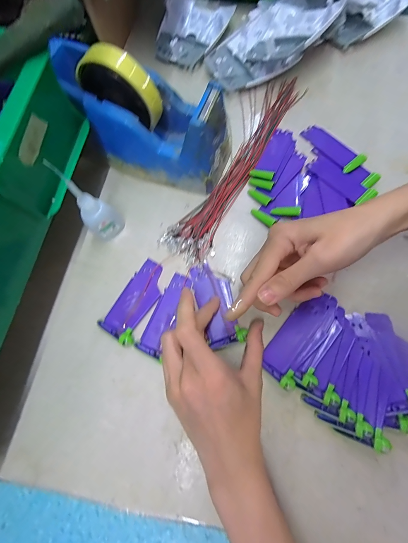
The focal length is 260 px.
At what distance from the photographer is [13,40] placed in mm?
182

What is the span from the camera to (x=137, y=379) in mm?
260

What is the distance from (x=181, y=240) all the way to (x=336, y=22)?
1.130ft

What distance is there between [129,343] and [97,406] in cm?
6.7

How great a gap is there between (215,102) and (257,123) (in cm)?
11.6

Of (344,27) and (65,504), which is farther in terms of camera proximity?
(344,27)

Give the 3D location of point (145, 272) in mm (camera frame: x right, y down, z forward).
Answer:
(-65, 1, 289)

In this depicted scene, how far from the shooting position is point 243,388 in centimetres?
21.7

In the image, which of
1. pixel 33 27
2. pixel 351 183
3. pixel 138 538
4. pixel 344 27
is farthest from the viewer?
pixel 344 27

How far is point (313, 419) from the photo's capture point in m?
0.24

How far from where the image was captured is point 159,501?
0.756 ft

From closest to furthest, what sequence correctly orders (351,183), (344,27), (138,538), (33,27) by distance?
(33,27) < (138,538) < (351,183) < (344,27)

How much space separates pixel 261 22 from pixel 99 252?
373mm

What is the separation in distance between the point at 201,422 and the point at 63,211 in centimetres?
22.7

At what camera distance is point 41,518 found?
231 mm

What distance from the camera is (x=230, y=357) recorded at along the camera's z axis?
0.26m

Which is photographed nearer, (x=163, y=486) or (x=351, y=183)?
(x=163, y=486)

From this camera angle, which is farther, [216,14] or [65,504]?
[216,14]

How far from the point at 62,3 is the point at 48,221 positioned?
155mm

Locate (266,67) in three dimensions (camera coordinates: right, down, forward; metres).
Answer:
(0.081, -0.265, 0.337)

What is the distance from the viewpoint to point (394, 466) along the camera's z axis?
9.07 inches

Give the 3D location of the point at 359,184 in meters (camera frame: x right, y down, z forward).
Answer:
(0.178, -0.099, 0.298)

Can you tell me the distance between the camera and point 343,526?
21.9cm
